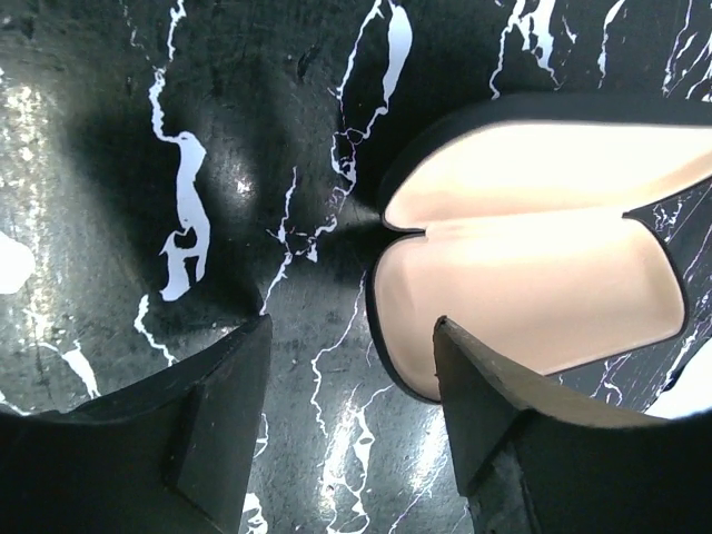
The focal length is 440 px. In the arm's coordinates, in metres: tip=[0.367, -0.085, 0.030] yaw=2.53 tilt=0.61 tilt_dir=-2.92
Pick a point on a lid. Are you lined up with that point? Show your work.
Lid: pixel (616, 152)
Where the gripper would land if lowered vertically: (332, 303)
Error right in the image ≈ 0.091 m
Error up in the image ≈ 0.057 m
Image right, in the arm's axes = (cos(yaw), sin(yaw)) = (cos(2.53), sin(2.53)) = (-0.819, 0.574)
Image up, in the arm's axes = (-sin(yaw), cos(yaw)) = (-0.574, -0.819)
Move = error right × image right + error up × image up = 0.091 × (-0.819, 0.574) + 0.057 × (-0.574, -0.819) = (-0.107, 0.006) m
New position = tip + move = (0.367, -0.085) + (-0.107, 0.006) = (0.260, -0.079) m
Length of the move = √((-0.107)² + 0.006²) = 0.107 m
Lined up (within 0.02 m)? 0.107 ≥ 0.02, so no
